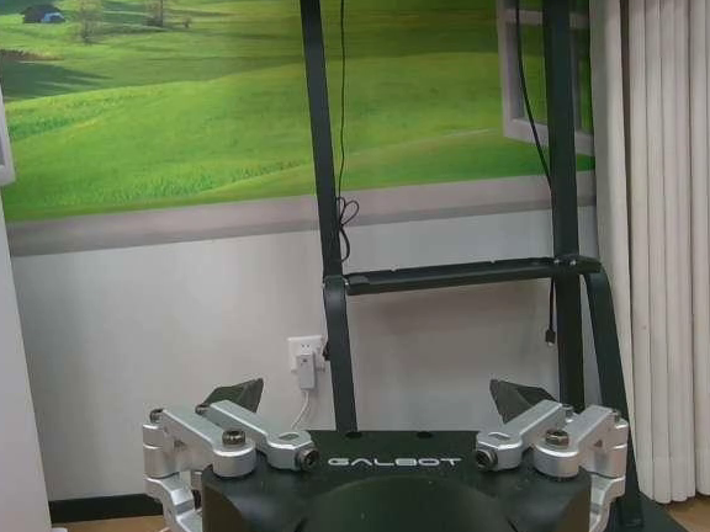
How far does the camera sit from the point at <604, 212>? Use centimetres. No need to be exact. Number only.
108
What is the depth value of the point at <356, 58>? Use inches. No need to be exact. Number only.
45
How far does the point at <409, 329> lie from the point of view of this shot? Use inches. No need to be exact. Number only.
47
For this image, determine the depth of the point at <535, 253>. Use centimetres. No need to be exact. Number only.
118
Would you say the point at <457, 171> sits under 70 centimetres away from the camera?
nope
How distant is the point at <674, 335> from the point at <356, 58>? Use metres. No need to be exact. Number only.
0.95
